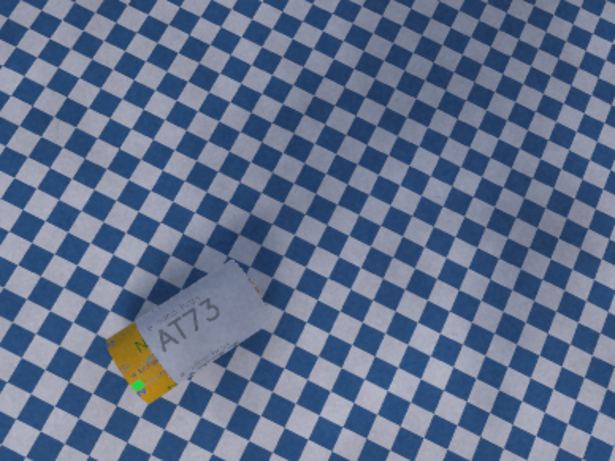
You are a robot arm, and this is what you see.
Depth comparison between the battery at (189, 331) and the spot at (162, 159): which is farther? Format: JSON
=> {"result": "spot at (162, 159)"}
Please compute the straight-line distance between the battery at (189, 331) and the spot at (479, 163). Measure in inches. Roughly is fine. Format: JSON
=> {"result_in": 5}
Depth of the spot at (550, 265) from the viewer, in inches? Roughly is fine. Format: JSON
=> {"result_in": 8}
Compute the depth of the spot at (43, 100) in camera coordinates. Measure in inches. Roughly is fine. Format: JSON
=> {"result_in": 8}
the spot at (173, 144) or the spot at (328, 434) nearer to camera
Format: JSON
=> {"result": "spot at (328, 434)"}
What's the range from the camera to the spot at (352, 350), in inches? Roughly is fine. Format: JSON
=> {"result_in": 8}
